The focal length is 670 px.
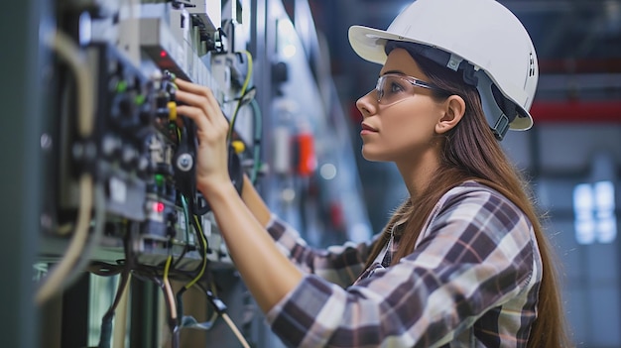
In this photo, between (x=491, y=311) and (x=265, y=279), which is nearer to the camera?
(x=265, y=279)

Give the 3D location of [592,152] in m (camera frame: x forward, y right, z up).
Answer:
(8.91, 3.74, 0.29)

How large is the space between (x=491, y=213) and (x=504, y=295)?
14cm

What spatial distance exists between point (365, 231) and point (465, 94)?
291 inches

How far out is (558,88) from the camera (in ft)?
25.2

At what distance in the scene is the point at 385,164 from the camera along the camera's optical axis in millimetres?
7926

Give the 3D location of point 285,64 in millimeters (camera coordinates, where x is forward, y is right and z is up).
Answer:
(2367, -89, 384)

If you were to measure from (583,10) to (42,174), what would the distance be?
6331mm

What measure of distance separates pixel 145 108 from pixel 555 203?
8853 mm

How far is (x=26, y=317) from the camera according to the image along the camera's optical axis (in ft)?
2.20

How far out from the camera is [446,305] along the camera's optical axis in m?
0.97

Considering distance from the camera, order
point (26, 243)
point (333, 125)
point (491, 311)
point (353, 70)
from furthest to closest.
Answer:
point (353, 70) > point (333, 125) > point (491, 311) > point (26, 243)

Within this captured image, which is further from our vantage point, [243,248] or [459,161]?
[459,161]

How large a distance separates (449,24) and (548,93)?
760 cm

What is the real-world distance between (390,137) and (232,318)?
0.71 meters

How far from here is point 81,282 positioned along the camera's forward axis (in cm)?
146

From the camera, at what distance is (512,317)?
117cm

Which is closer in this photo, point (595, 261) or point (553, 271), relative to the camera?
point (553, 271)

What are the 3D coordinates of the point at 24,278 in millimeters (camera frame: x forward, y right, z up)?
(667, -284, -103)

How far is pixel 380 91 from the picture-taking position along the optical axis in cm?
144

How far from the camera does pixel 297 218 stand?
3.49 m

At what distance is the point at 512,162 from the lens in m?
1.46

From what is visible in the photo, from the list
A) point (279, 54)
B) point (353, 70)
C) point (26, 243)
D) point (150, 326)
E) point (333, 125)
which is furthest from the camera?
point (353, 70)
